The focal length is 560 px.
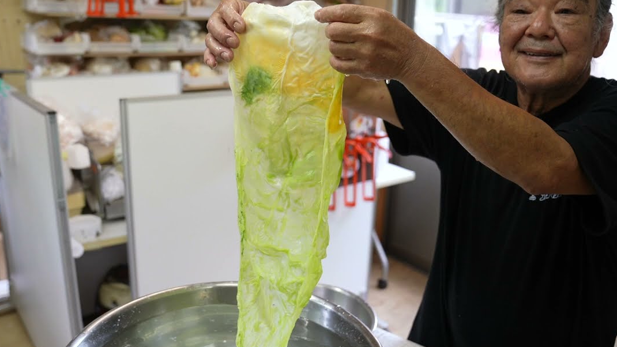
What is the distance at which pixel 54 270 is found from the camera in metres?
2.28

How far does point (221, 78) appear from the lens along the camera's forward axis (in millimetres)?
3908

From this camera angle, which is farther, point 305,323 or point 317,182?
point 305,323

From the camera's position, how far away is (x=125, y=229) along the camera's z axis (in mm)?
2519

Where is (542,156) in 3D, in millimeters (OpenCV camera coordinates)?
(388, -28, 929)

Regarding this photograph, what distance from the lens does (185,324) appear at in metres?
1.20

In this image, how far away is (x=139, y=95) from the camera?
10.6 ft

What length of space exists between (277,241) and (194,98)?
130 cm

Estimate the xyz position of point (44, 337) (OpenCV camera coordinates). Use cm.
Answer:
(-125, 78, 266)

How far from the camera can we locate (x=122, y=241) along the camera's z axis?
245 cm

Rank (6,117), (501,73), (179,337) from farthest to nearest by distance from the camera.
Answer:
(6,117), (501,73), (179,337)

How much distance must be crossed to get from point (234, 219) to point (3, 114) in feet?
4.10

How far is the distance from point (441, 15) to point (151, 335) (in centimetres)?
330

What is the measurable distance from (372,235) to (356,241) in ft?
1.16

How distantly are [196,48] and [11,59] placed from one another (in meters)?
1.13

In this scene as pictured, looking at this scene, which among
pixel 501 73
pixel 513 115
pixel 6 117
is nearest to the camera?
pixel 513 115

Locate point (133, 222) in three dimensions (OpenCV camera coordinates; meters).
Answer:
(-0.69, 0.20, 2.21)

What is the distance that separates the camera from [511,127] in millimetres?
917

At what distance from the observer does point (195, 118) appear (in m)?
2.24

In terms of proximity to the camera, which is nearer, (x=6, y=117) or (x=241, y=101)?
(x=241, y=101)

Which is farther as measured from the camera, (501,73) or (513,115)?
(501,73)

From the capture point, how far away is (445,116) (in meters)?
0.92

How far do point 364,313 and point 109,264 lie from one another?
1854 mm
